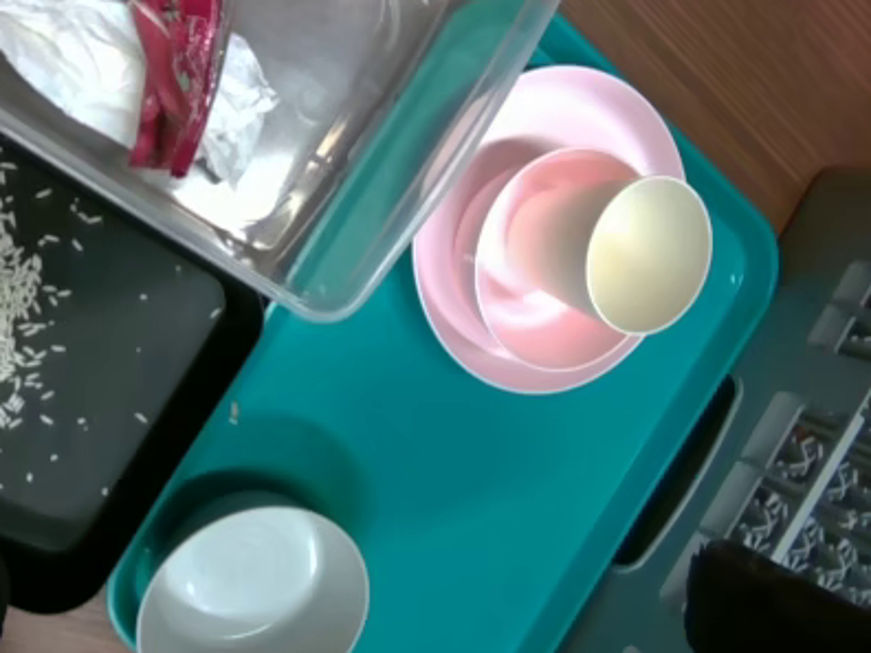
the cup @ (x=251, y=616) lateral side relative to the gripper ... Left
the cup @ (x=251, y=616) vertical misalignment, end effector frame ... 261 millimeters down
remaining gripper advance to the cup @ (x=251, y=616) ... 218 millimeters
